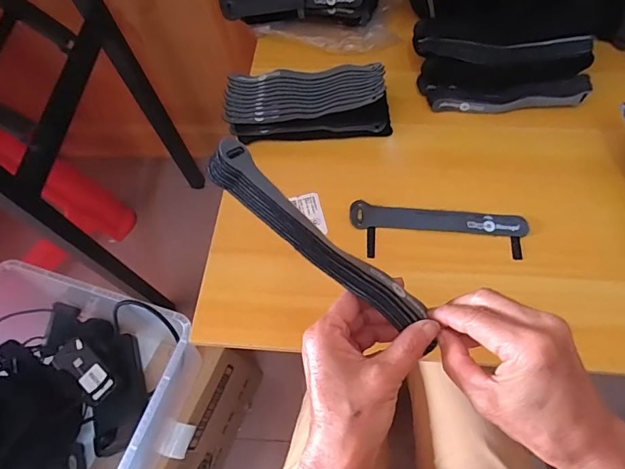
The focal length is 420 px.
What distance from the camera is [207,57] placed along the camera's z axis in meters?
0.893

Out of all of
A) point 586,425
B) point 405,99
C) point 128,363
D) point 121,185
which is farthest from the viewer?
point 121,185

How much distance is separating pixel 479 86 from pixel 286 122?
25.5 centimetres

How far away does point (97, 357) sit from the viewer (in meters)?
0.597

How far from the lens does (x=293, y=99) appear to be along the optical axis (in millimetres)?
534

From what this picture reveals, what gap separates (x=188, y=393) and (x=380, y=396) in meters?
0.453

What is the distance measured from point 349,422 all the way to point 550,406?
0.111 m

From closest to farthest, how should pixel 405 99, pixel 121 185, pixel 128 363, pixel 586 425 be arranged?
pixel 586 425 < pixel 405 99 < pixel 128 363 < pixel 121 185

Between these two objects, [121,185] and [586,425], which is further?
[121,185]

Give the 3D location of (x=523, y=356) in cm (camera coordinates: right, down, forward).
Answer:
(11.6, 6.7, 22.5)

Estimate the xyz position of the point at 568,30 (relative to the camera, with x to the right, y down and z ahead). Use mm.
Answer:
(329, -260, 523)

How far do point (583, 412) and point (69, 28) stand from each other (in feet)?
2.651

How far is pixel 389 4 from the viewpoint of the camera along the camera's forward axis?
0.669 m

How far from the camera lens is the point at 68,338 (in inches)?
25.75

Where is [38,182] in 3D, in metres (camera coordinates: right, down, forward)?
(-0.360, -0.068, 0.576)

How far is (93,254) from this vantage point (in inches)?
26.93

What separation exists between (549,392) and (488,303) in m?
0.060

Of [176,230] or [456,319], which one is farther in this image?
[176,230]

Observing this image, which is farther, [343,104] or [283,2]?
[283,2]

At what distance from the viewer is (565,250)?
1.494 ft

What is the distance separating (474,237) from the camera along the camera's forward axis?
465 mm

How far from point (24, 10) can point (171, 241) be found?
671mm

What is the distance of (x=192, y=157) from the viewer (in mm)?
1048
